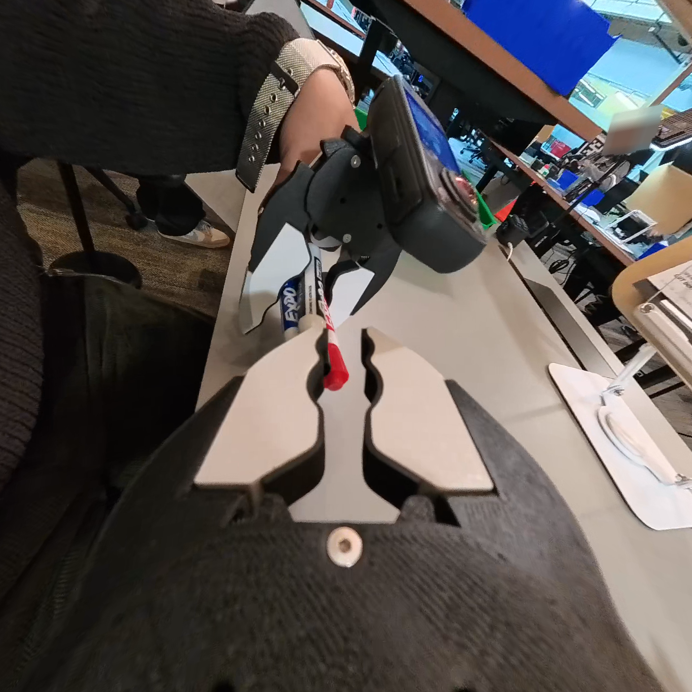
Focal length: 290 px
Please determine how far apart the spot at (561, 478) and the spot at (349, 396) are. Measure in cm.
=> 25.9 centimetres
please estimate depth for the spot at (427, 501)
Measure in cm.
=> 6.1 centimetres
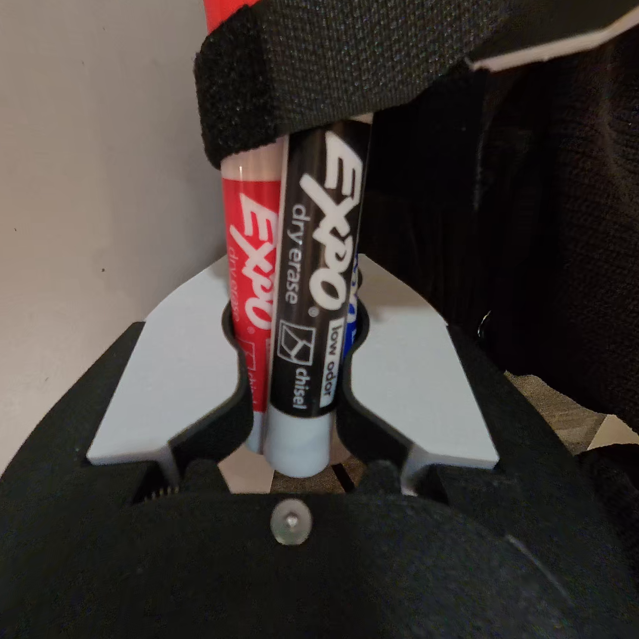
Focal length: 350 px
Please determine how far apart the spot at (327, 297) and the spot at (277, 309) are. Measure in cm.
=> 1.2 centimetres
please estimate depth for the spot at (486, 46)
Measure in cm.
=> 6.5 centimetres
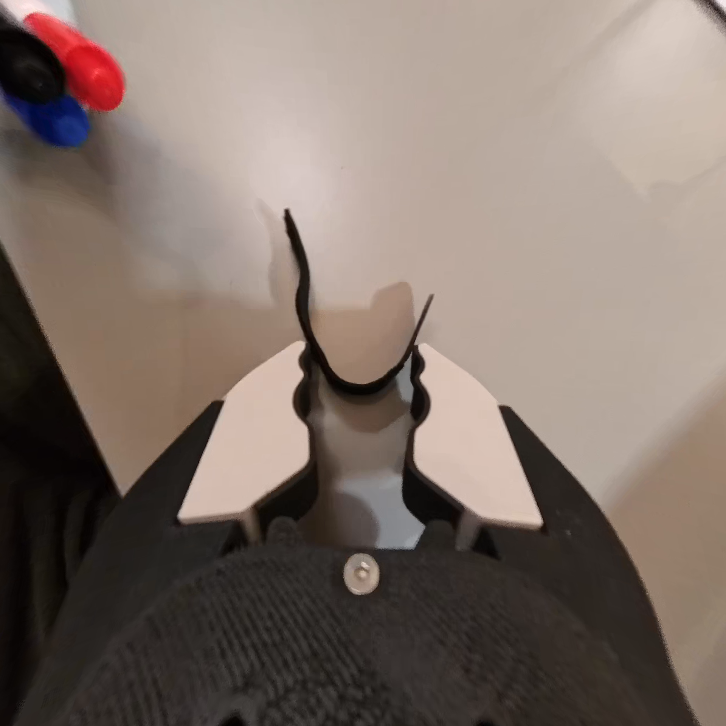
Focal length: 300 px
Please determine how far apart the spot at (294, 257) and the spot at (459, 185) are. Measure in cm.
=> 10.3 centimetres
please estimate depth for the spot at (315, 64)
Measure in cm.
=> 18.2 centimetres
